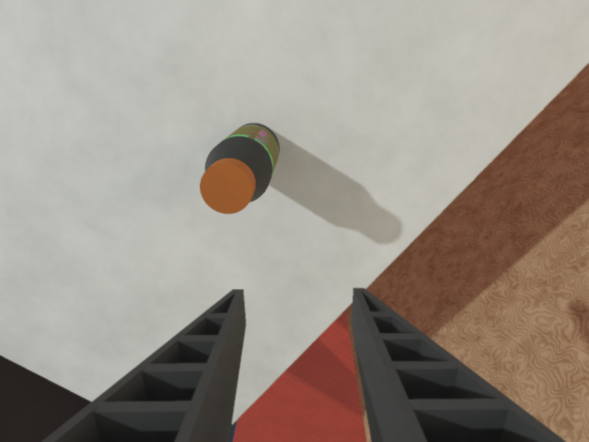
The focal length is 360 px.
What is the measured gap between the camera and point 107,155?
0.324 m

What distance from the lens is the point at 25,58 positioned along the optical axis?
29.6 cm

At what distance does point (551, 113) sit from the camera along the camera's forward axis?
84.5 centimetres

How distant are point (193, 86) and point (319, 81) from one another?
105mm

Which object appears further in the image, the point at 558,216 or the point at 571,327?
the point at 558,216

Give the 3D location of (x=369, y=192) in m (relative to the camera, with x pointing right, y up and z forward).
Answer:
(0.069, 0.026, 0.330)

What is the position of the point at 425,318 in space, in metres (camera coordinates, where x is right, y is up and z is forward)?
(0.287, -0.213, 0.789)

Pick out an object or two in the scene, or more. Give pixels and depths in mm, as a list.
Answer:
- bottle (239,168): 199 mm

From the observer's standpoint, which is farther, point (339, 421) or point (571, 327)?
point (339, 421)

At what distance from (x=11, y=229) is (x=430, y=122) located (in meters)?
0.408

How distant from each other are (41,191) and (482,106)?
40.2cm

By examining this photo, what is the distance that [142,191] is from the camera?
33.6cm

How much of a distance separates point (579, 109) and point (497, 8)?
0.686m

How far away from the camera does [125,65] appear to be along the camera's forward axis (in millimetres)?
296

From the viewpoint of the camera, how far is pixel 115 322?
394mm

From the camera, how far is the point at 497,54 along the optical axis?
0.285m

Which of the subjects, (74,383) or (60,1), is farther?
(74,383)

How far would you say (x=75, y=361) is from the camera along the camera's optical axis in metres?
0.416
